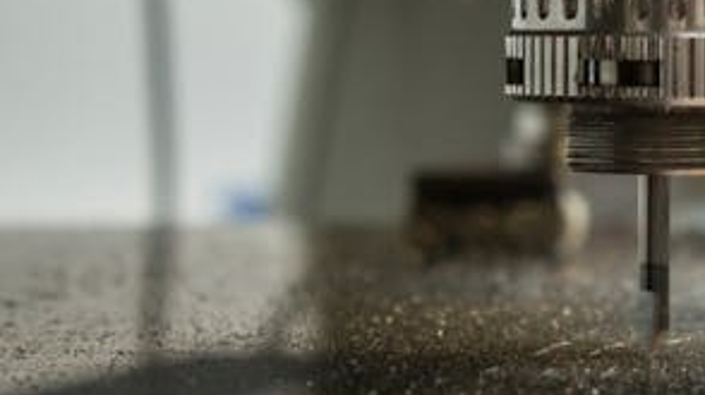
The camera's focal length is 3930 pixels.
Please compute the straight-line distance between the drill bit seen at [655, 254] and the threaded metal ring seen at [653, 142]. Roughly is fine. Use a full sentence.
Answer:
Between the drill bit seen at [655, 254] and the threaded metal ring seen at [653, 142], the distance is 0.06 meters.
